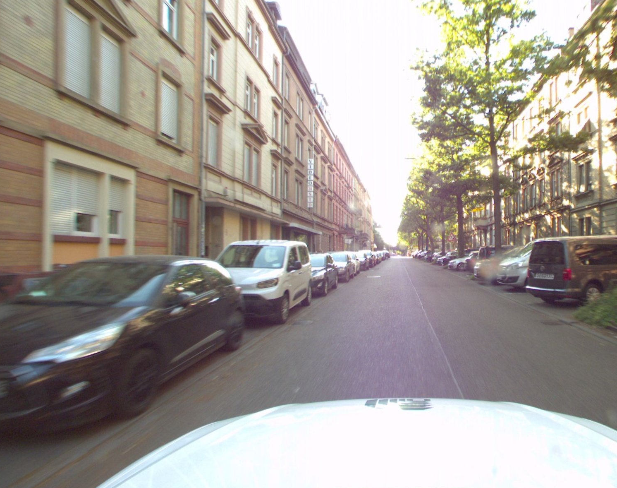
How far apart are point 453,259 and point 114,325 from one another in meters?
27.6

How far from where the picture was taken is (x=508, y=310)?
945 centimetres

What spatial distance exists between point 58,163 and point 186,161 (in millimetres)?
5576

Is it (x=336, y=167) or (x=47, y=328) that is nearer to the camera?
(x=47, y=328)

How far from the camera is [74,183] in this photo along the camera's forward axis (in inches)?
446

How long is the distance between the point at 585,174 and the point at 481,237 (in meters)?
33.5

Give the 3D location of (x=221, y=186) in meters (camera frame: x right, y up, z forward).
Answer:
(-3.56, 2.52, 18.95)

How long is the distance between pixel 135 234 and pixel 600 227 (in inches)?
912

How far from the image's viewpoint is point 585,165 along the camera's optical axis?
73.7 ft

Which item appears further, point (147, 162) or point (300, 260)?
point (147, 162)

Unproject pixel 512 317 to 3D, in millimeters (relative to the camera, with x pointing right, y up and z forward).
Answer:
(4629, -1650, 8289)

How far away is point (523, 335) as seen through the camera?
6.66 metres

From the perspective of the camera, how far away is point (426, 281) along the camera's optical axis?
18.5 metres

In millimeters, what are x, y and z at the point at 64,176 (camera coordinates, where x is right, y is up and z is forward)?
(-5606, 1605, 11102)

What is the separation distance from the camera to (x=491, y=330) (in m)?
6.99

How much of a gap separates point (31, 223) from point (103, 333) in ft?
24.6

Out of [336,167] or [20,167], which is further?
[336,167]

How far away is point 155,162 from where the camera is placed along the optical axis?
14357 mm

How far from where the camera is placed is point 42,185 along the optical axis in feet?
33.8

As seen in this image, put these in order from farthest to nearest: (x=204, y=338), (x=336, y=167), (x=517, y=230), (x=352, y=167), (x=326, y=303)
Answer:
(x=352, y=167) → (x=336, y=167) → (x=517, y=230) → (x=326, y=303) → (x=204, y=338)

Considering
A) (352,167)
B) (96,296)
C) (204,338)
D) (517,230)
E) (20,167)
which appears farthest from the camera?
(352,167)

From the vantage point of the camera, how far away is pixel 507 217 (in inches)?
1584

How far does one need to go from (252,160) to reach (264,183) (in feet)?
6.71
